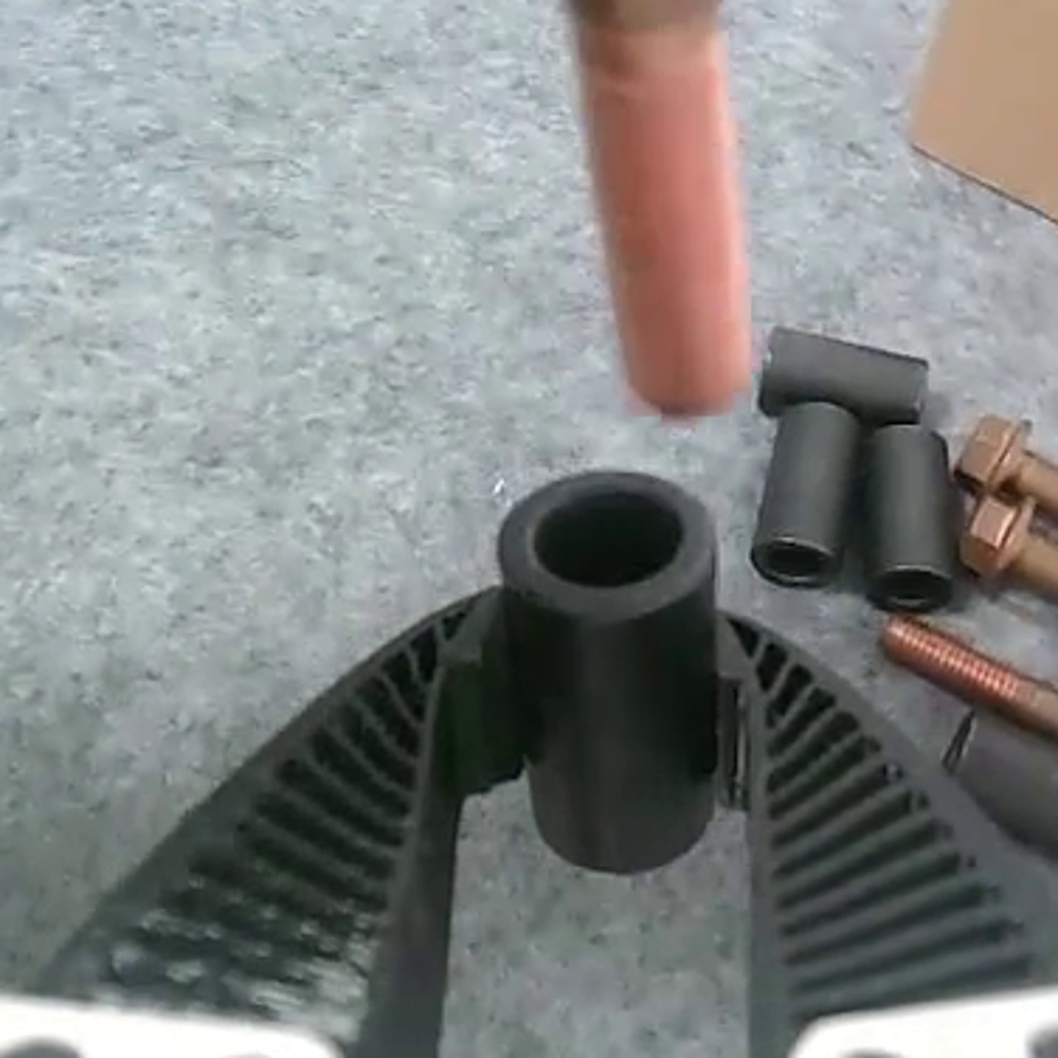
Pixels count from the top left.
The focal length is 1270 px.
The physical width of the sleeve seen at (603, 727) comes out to 1.8 cm.
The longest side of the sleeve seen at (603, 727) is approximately 4.2 cm.
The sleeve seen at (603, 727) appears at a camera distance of 11.8 cm.
